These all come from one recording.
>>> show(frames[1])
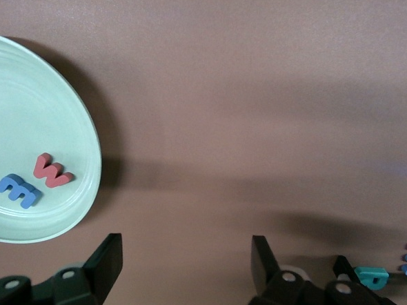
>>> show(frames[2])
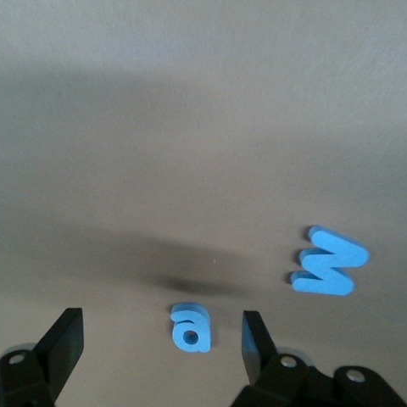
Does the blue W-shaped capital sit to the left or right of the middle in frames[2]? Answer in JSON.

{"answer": "right"}

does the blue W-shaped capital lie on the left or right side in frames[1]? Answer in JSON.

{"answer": "left"}

